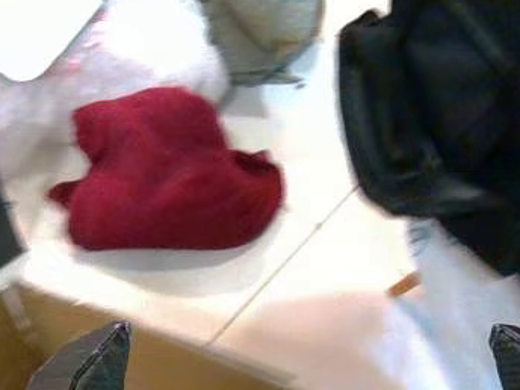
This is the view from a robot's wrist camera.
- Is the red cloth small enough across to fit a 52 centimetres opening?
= Yes
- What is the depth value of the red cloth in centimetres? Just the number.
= 94.5
